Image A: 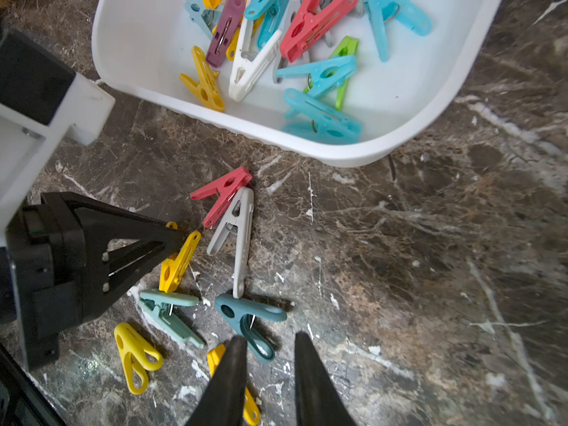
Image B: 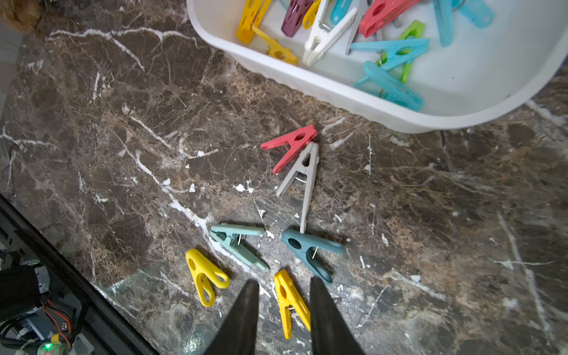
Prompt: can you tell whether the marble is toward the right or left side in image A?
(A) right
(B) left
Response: A

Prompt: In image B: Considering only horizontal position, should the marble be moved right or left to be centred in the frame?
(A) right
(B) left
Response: A

